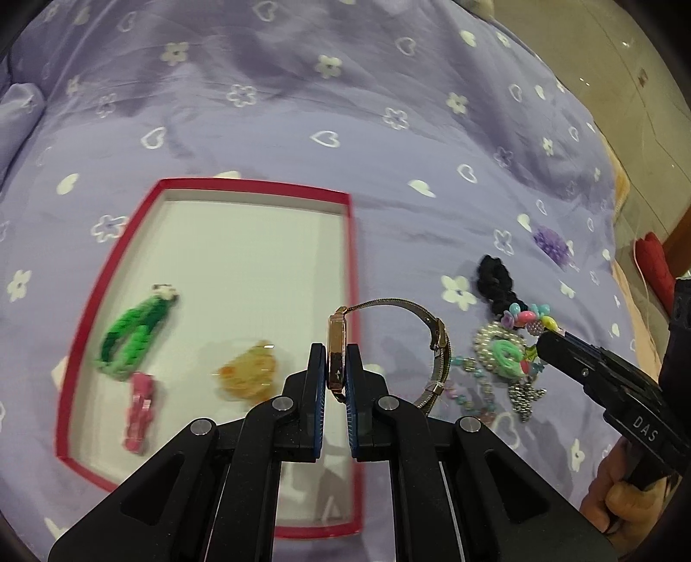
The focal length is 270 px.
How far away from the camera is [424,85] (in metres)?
0.353

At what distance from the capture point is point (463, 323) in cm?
23.4

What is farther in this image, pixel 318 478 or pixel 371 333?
pixel 371 333

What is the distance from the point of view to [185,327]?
0.596ft

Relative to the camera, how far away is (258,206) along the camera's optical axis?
0.873 ft

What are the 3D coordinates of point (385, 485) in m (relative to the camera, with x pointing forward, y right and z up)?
(0.141, 0.035, -0.136)

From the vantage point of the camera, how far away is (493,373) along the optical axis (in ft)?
0.686

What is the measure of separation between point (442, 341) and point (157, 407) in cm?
18.7

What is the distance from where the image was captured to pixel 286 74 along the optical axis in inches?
11.84

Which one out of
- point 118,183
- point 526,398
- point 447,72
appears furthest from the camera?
point 447,72

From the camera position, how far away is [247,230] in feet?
0.808

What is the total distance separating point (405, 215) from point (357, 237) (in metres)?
0.070

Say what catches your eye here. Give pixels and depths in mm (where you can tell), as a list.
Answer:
- red tray (352, 277): 210 mm
- gold watch (336, 351): 113 mm
- mesh band (439, 346)
- green hair clip (136, 331): 158 mm
- pink clip (141, 404): 131 mm

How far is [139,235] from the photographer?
20.7 cm

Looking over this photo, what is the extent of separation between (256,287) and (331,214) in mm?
118

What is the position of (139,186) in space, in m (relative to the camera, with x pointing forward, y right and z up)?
(0.233, -0.224, 0.113)

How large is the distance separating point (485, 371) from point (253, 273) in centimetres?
22.8

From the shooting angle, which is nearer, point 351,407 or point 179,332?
point 351,407
